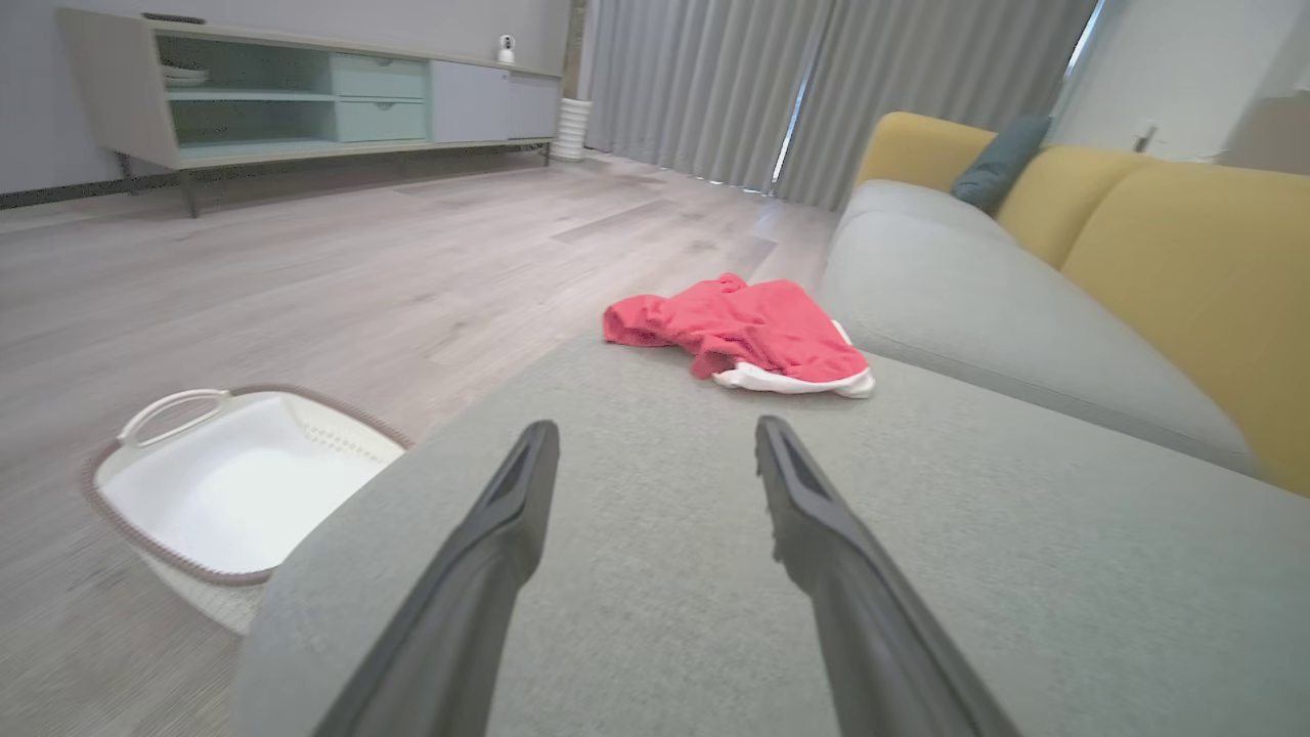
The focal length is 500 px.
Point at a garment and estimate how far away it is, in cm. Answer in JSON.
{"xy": [752, 327], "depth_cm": 40.1}
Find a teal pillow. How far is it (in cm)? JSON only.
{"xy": [998, 159], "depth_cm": 206.7}
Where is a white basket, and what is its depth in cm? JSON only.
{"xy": [337, 451], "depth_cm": 62.8}
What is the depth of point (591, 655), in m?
0.203
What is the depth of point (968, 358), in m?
0.638
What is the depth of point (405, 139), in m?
2.034
